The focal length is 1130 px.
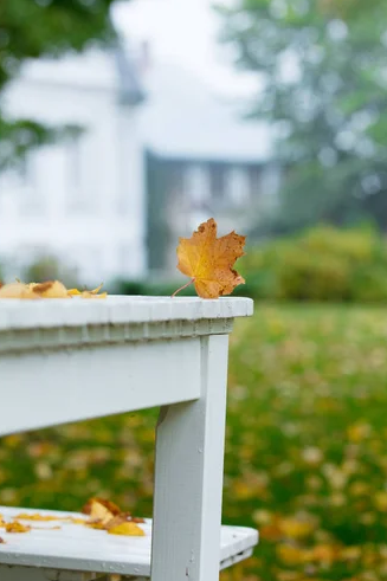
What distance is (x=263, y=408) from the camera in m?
7.16

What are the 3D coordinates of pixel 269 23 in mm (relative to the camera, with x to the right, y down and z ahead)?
(2459, -8685, 36472)

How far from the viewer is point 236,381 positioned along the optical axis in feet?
27.3

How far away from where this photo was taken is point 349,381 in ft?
26.8

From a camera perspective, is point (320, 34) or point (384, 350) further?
point (320, 34)

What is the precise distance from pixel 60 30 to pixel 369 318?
698 cm

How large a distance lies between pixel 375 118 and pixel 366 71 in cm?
150

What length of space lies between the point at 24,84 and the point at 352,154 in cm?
1051

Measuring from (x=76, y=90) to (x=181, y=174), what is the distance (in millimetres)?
12094

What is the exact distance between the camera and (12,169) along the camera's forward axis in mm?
10295

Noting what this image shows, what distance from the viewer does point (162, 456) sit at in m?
1.63

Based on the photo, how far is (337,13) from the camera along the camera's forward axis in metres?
11.4

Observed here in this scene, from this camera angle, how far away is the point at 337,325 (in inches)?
476

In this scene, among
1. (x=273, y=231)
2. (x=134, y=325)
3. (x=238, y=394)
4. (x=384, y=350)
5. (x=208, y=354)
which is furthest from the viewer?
(x=273, y=231)

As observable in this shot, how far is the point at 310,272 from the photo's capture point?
17848mm

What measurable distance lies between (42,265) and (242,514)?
15275 mm

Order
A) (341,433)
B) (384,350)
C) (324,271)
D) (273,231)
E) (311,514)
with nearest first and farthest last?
(311,514) < (341,433) < (384,350) < (324,271) < (273,231)

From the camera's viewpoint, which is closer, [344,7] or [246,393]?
[246,393]

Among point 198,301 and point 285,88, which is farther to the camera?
point 285,88

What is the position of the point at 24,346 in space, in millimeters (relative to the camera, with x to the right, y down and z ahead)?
(-180, 59, 1205)

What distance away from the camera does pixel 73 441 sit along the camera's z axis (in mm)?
6375

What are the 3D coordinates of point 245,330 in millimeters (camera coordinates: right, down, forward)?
(544, 420, 11784)

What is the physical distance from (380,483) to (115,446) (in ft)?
5.62
